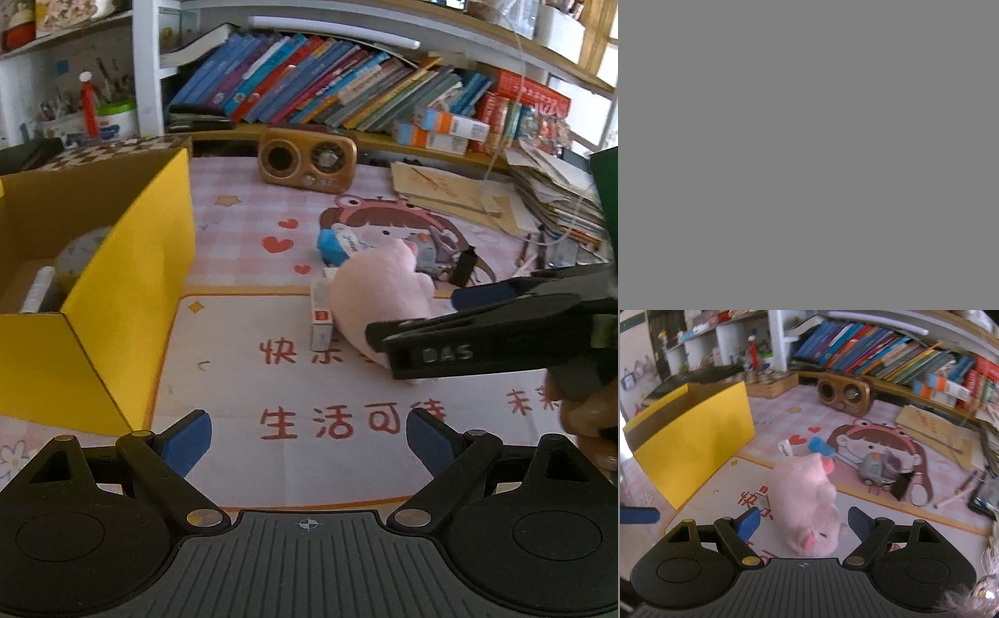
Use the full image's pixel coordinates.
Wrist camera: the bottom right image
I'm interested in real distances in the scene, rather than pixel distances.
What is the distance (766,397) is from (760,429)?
0.172 metres

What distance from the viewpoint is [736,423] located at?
0.292 meters

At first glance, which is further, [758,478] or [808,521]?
[758,478]

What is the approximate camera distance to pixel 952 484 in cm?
23.0

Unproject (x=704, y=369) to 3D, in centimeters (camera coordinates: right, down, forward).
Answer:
(-55.3, -55.4, 76.9)

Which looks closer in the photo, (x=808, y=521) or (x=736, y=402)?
(x=808, y=521)

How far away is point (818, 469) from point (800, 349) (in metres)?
0.595

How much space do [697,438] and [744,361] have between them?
0.738 metres

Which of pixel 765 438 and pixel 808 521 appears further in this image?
pixel 765 438

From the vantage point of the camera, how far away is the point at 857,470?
269 millimetres

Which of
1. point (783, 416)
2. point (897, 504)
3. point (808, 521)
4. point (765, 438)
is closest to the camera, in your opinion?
point (808, 521)

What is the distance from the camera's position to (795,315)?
525 millimetres

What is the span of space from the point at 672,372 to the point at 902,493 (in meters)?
1.700

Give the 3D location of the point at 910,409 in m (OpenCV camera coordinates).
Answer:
(0.293, -0.156, 0.397)

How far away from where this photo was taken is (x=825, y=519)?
0.158 m

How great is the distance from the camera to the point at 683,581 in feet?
0.119

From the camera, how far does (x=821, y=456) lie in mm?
180

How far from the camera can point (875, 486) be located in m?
0.243

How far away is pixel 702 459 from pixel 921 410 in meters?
0.532

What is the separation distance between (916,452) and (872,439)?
9.5cm

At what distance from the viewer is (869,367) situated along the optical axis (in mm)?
493

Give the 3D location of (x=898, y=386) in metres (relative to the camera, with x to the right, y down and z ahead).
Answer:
(0.304, -0.256, 0.461)

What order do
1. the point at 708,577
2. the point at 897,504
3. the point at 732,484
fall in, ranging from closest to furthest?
1. the point at 708,577
2. the point at 897,504
3. the point at 732,484
